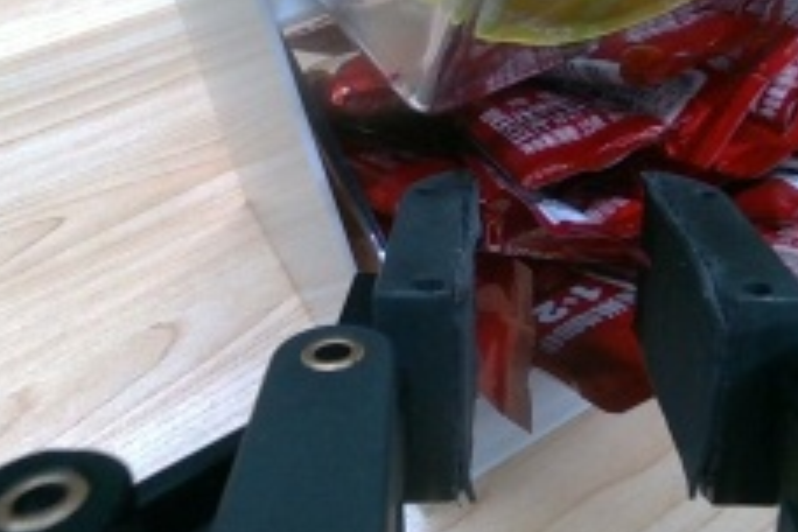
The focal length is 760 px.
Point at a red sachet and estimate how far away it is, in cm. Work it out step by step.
Pixel: (589, 355)
Edge pixels: (537, 339), (635, 339)
Apparent span = 635 - 537 = 98 px
Physical span ≈ 1.3 cm
Distance = focal length · physical span / apparent span = 760 · 1.3 / 98 = 10.1 cm
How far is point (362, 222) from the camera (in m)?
0.121
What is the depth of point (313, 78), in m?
0.112
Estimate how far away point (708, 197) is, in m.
0.094
